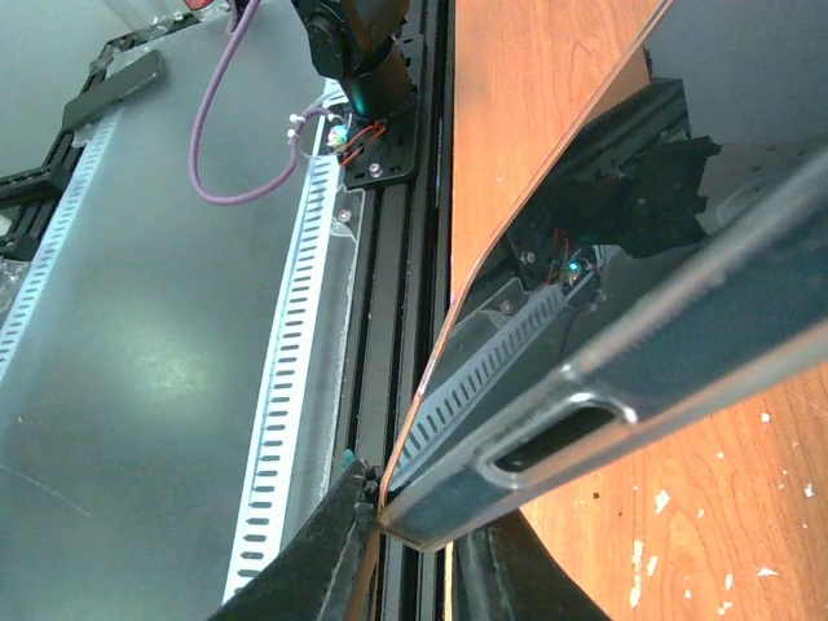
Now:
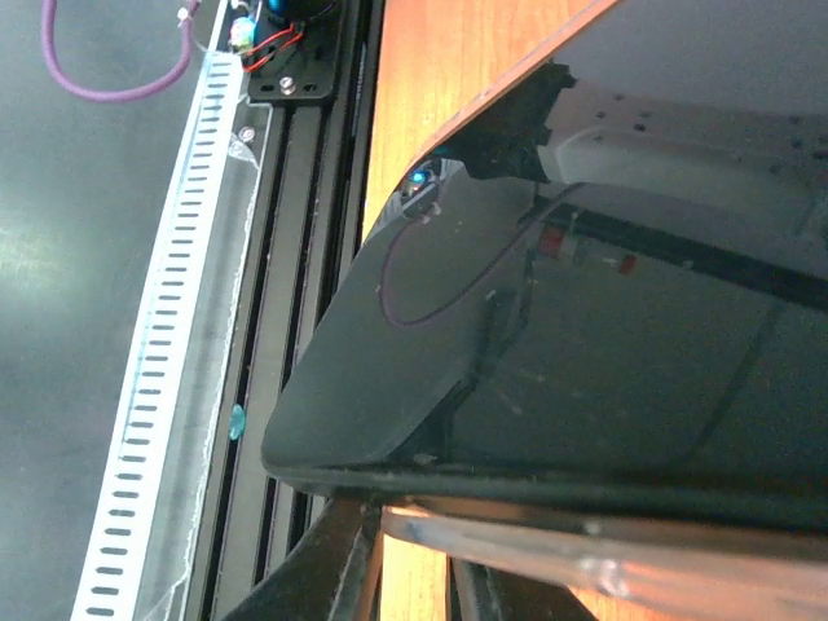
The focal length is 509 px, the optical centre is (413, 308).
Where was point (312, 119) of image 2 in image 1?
[399, 194]
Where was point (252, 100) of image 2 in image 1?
[348, 187]
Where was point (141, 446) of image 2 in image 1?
[267, 493]
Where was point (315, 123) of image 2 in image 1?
[402, 197]
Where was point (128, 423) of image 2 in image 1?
[256, 473]
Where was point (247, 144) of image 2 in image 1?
[346, 223]
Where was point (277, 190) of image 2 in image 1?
[373, 258]
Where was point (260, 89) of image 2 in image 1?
[354, 178]
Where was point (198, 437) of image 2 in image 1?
[315, 481]
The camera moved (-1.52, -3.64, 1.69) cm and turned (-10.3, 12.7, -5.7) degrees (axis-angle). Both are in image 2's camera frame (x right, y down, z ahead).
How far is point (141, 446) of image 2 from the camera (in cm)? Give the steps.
Same point in image 1: (267, 493)
Lens distortion: small
Without the rotation = (267, 493) rotated by (10.3, -12.7, 5.7) degrees = (130, 386)
Shift in y = 386 - 446 = -60 px
Pixels from centre = 386 - 308 = 78 px
Depth = (focal length * move down - pixels from centre * move ahead) / shift = (509 * (-3.64) - 78 * 1.69) / (-60) = (-1852.76 - 131.82) / (-60) = -1984.58 / (-60) = 33.1 cm
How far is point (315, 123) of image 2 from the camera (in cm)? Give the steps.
Same point in image 1: (402, 197)
Lens distortion: small
Without the rotation = (402, 197) rotated by (10.3, -12.7, 5.7) degrees = (300, 85)
Shift in y = 85 - 123 = -38 px
Pixels from centre = 85 - 308 = -223 px
Depth = (focal length * move down - pixels from centre * move ahead) / shift = (509 * (-3.64) - (-223) * 1.69) / (-38) = (-1852.76 - (-376.87)) / (-38) = -1475.89 / (-38) = 38.8 cm
